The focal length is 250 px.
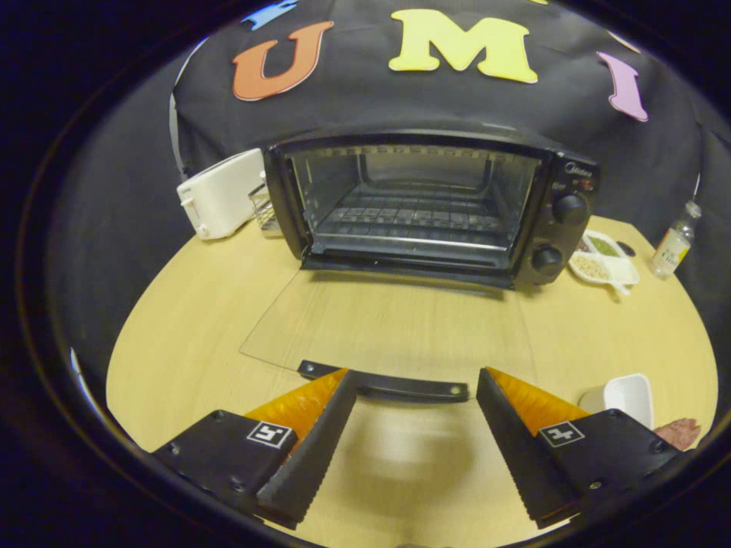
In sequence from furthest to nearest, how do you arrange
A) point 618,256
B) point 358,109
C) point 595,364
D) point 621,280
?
point 358,109, point 618,256, point 621,280, point 595,364

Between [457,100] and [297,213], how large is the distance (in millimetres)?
492

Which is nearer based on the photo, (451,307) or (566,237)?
(566,237)

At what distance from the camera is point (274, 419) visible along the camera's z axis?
8.6 centimetres

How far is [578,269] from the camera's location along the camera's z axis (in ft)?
0.86

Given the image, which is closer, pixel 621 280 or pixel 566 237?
pixel 566 237

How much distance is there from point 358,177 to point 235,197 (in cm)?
28.2

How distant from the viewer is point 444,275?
0.28m

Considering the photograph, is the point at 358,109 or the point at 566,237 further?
the point at 358,109

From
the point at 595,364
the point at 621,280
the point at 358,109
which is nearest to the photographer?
the point at 595,364

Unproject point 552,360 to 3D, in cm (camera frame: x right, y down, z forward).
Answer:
(18.8, 10.5, 18.6)

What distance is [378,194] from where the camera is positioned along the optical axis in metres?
0.42

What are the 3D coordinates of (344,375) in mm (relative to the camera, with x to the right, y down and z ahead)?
(-16, 71, 141)

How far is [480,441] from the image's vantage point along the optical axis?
0.461ft

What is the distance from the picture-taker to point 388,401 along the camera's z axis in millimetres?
191

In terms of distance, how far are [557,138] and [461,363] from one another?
64.9 cm

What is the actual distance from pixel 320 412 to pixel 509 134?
0.32 meters

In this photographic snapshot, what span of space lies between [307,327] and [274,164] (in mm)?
213

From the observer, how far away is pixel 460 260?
0.27 metres

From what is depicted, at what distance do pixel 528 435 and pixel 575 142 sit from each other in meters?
0.73

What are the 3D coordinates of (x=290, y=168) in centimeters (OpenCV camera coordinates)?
(-9.1, -13.4, 24.7)

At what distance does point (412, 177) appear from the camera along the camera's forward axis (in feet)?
1.41

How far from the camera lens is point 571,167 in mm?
138
